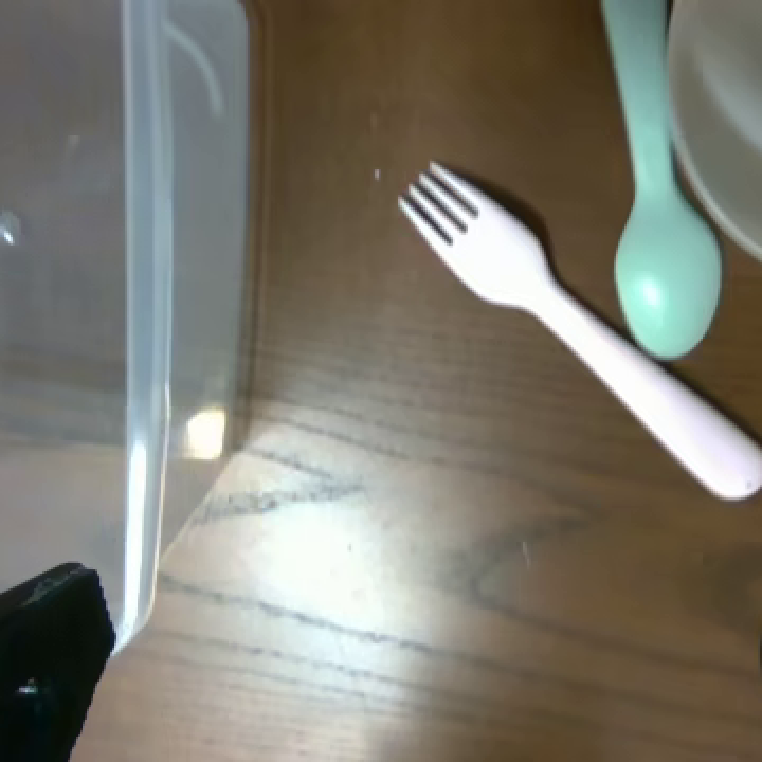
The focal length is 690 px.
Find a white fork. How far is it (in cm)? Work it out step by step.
Position in the image: (481, 240)
Edge pixels: (415, 180), (748, 493)
Size in the image = sqrt((748 - 415)**2 + (493 - 180)**2) = 457 px
Physical size ~ 15.8 cm
Distance from the camera = focal length * physical size / size in the image = 690 * 15.8 / 457 = 23.9 cm
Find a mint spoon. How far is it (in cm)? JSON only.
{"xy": [669, 246], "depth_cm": 21.9}
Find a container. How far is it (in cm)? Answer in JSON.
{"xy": [1, 138], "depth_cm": 23.4}
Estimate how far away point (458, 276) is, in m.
0.23
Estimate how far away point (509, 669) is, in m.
0.27
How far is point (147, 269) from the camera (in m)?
0.24
